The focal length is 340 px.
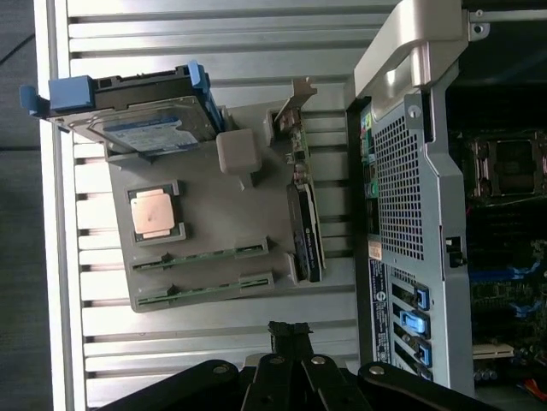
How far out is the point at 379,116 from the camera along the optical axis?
0.318 metres

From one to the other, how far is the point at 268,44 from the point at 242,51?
31 millimetres

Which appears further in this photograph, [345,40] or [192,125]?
[345,40]

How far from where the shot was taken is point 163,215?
35.6cm

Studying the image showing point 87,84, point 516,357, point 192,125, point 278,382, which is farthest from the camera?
point 516,357

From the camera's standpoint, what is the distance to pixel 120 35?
381 mm

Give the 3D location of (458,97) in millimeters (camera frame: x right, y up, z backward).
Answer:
(204, 123, -366)

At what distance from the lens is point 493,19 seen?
21.9 centimetres

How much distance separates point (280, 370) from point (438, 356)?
0.177 metres

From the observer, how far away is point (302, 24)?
385 mm

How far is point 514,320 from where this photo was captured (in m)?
0.366

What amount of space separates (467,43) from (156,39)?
31.8 cm

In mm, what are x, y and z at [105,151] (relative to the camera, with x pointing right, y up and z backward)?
(-166, 57, -331)

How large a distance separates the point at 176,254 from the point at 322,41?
0.962 feet

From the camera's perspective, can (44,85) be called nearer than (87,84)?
No

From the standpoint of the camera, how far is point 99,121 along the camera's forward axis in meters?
0.238

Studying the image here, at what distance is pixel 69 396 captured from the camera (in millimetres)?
372

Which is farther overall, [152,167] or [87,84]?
[152,167]

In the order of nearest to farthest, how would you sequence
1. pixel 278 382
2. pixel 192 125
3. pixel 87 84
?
1. pixel 278 382
2. pixel 87 84
3. pixel 192 125

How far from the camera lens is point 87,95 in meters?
0.218

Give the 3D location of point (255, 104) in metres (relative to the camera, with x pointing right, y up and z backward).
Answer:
(-0.019, 0.117, -0.378)

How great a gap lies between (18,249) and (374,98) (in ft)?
4.548

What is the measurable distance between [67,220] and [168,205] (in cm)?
12.3
